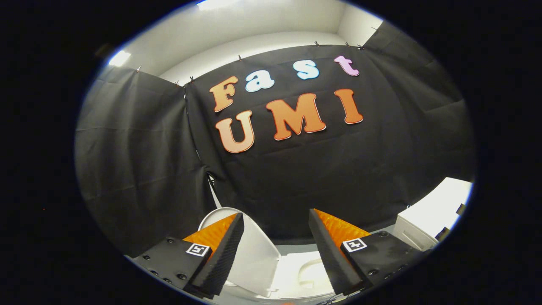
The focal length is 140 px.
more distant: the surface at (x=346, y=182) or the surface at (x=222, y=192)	the surface at (x=222, y=192)
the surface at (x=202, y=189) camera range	102.1 centimeters
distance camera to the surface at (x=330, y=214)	93.7 centimeters
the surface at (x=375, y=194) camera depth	84.9 centimeters
